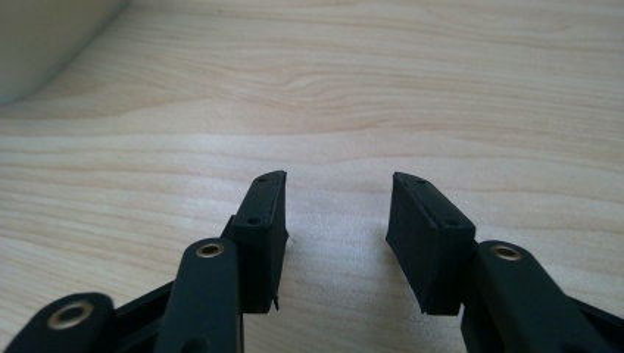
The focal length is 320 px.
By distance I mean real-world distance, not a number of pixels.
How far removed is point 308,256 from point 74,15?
0.18 meters

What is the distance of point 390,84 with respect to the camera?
0.16m

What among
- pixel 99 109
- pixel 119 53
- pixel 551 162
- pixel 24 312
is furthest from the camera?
pixel 119 53

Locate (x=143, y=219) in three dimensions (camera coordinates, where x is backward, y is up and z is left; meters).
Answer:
(-0.123, -0.017, 0.065)

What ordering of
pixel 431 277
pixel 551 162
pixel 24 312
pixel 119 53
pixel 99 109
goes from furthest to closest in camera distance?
1. pixel 119 53
2. pixel 99 109
3. pixel 551 162
4. pixel 24 312
5. pixel 431 277

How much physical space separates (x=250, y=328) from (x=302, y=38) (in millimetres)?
148

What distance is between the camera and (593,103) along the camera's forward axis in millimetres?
146

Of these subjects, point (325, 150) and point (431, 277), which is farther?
point (325, 150)

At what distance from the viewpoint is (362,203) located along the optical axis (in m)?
0.12

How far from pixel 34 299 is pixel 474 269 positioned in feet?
0.45

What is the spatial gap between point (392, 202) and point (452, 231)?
0.090 feet

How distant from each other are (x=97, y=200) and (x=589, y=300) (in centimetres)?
17.9

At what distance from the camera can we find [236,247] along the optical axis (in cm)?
6.8

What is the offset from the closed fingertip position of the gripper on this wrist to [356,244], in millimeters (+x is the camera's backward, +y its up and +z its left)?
(-2, -18, -7)

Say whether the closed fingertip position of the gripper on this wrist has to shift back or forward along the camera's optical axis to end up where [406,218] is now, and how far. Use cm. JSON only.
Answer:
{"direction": "back", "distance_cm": 2.9}

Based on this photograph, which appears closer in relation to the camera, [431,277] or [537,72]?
[431,277]

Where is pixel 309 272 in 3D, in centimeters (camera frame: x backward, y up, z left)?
(-11.0, -3.3, 0.1)

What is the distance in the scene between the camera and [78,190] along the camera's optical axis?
13.1 centimetres

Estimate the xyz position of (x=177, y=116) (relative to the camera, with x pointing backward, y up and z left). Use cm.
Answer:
(-15.1, 2.8, 6.3)

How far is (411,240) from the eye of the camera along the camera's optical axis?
0.264ft

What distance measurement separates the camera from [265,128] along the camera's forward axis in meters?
0.14

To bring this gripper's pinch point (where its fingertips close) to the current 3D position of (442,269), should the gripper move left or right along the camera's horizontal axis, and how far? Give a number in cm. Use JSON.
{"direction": "right", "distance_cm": 2.0}

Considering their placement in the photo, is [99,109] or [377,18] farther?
[377,18]

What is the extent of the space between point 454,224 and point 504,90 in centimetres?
11.6

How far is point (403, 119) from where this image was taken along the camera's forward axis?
14.5 cm

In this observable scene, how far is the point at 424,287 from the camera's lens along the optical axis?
0.242ft

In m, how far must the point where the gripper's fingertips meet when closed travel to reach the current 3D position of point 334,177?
0.02
